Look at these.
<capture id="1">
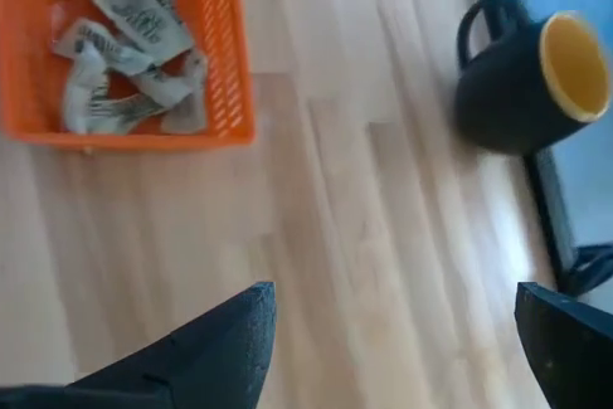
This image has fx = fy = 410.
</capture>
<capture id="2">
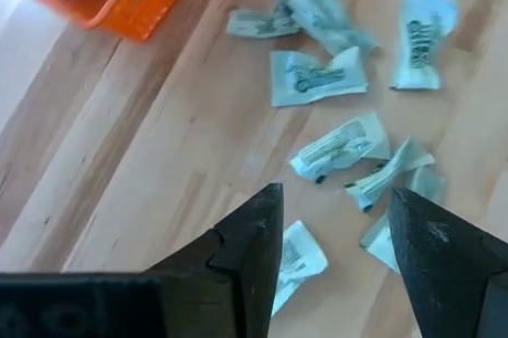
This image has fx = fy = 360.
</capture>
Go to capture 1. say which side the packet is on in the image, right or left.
Left
